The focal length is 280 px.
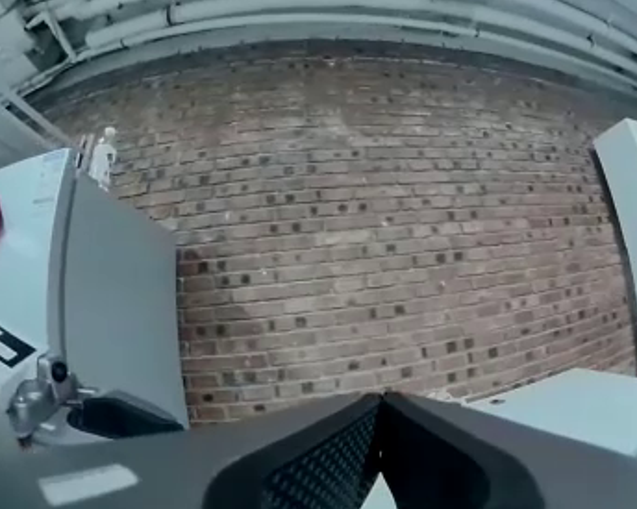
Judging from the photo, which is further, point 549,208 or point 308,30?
point 308,30

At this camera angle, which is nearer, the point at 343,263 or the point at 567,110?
the point at 343,263

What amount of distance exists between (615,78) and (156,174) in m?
2.916

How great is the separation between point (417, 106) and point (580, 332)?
51.67 inches

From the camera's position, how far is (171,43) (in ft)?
4.143

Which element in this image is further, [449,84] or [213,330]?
[449,84]

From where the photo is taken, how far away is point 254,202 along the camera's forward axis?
1.078 metres

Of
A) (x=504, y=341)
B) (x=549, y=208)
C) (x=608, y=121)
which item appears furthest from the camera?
(x=608, y=121)

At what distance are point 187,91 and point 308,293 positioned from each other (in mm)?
1111

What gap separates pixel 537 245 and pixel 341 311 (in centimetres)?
91.0

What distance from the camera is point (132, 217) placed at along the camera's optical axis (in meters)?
0.727

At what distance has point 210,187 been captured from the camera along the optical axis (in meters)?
1.101

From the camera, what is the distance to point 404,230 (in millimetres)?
1027

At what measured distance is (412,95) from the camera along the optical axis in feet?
3.811

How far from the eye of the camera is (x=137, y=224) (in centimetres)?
75.2

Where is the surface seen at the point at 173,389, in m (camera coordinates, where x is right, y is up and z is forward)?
(-0.476, -0.420, 0.824)

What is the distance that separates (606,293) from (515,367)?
67.9cm

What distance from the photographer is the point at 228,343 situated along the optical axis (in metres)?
0.974

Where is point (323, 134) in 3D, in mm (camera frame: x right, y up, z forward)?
(7, 504, 1129)

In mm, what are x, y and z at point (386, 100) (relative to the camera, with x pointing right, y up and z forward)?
(285, 709, 1157)

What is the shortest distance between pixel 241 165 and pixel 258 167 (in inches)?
2.77

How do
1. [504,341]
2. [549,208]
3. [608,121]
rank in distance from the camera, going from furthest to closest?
[608,121], [549,208], [504,341]

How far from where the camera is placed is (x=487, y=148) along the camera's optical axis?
108.6cm
